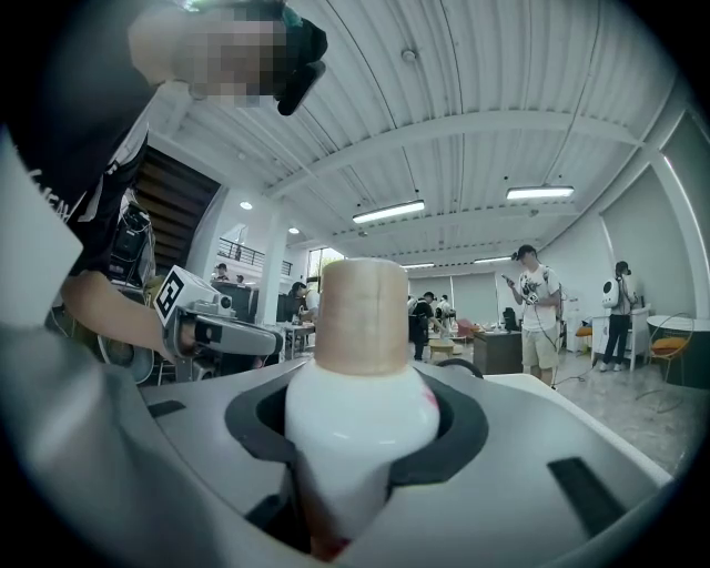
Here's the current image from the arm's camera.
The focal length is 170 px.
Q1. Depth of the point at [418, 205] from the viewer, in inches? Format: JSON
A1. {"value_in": 91.5}

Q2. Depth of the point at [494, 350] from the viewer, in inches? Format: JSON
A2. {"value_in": 60.6}

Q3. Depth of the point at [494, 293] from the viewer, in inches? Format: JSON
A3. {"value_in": 183.7}

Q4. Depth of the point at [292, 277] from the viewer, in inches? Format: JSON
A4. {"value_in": 195.0}

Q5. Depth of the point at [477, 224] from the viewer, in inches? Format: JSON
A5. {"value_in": 126.2}

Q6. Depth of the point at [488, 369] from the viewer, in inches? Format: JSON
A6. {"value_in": 59.2}

